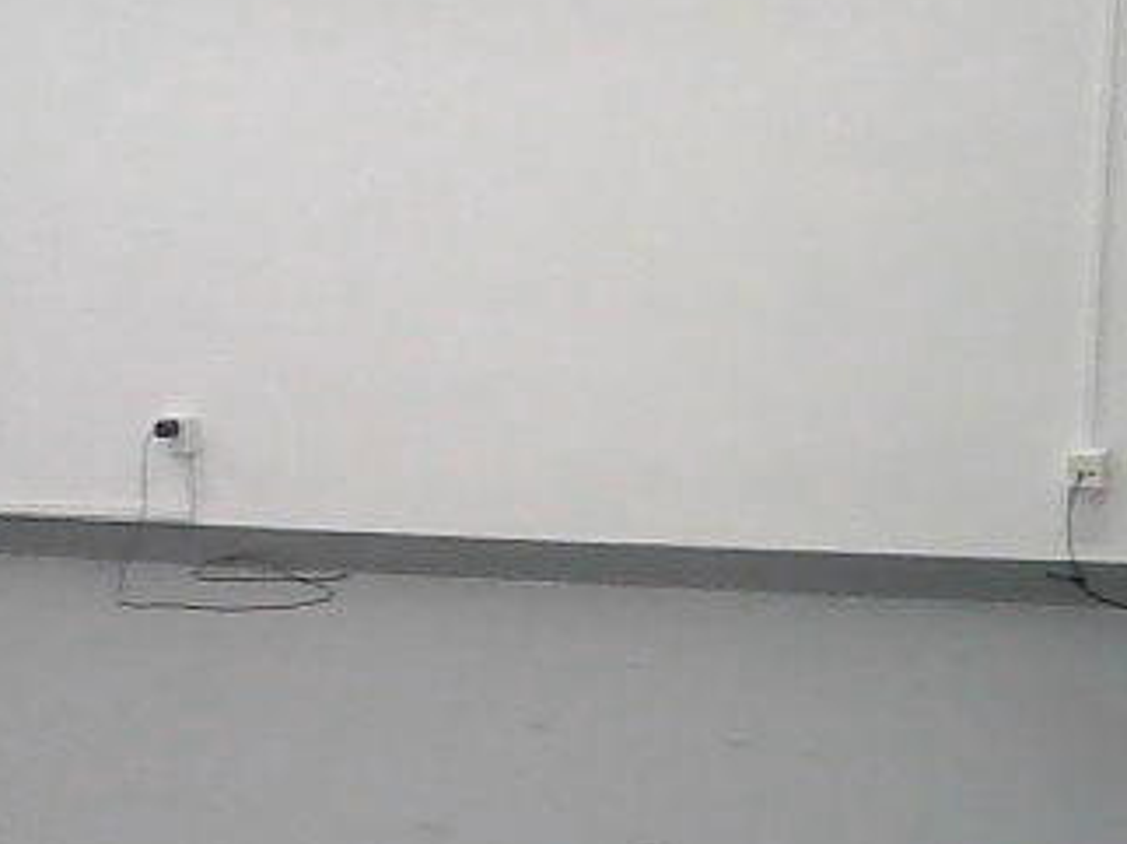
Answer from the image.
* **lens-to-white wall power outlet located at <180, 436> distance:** 4.078 metres
